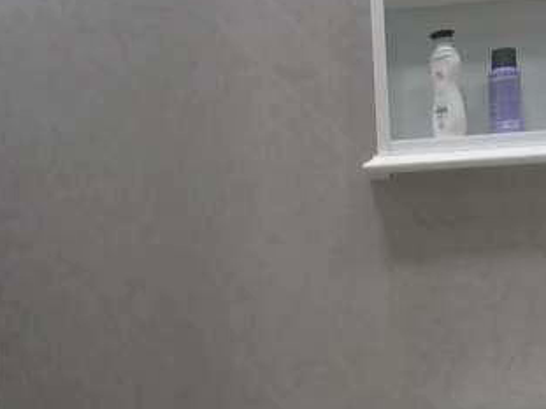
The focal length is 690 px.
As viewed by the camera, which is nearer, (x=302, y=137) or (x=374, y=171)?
(x=374, y=171)

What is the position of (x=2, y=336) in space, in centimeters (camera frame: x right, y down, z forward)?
(-44.2, 21.7, 114.8)

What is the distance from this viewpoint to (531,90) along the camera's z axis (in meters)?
0.989

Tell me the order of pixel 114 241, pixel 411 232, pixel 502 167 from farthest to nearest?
1. pixel 114 241
2. pixel 411 232
3. pixel 502 167

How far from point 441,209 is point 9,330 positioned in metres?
0.721

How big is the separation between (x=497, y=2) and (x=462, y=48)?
0.353 ft

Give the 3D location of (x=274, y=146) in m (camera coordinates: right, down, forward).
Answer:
(0.004, -0.085, 1.065)

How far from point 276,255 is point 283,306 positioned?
7.9 cm

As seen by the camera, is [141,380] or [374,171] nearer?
[374,171]

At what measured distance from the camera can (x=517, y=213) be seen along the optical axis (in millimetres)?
987

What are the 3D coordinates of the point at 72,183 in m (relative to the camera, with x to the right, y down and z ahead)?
(-0.314, -0.030, 1.130)

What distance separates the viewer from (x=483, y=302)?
0.993m

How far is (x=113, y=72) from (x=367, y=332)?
56.0cm

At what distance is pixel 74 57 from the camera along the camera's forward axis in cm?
113.3

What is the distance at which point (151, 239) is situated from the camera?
1100mm

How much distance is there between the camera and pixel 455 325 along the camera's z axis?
3.280 ft

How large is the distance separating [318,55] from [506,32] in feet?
0.895

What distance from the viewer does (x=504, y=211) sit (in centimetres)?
99.1

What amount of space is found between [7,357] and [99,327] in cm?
16.8

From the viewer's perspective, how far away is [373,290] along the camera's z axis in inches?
40.44

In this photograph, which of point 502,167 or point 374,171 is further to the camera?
point 502,167

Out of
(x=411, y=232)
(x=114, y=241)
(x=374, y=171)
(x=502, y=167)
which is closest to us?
(x=374, y=171)

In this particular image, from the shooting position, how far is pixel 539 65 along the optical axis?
987 millimetres
